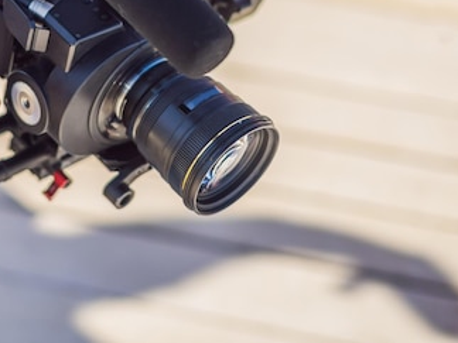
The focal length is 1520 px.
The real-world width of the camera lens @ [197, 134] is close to 6.7 centimetres.
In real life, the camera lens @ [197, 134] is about 10.1 centimetres long.
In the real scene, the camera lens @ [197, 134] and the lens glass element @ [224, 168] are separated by 9.0 centimetres, point to point.
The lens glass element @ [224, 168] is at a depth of 100.6 centimetres.
